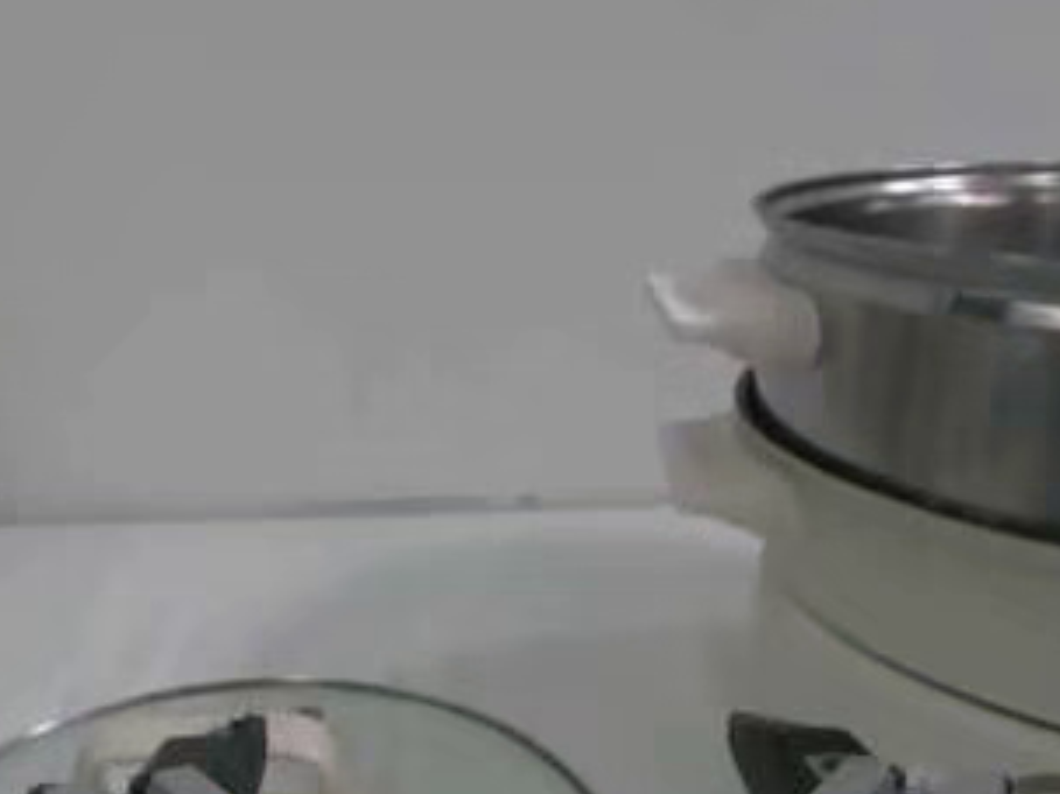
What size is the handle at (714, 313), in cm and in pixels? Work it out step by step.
Real size ≈ 4.8 cm
Opposite edges: (659, 313), (816, 313)
Size in the image = 816 - 659 = 157 px
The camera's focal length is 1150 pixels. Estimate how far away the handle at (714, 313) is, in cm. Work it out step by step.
Depth = focal length × real size / size in the image = 1150 × 4.8 / 157 = 35.2 cm
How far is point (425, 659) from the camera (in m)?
0.55
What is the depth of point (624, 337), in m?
0.70
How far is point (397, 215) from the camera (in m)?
0.67
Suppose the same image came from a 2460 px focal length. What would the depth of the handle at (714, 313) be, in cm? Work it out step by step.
Depth = focal length × real size / size in the image = 2460 × 4.8 / 157 = 75.2 cm
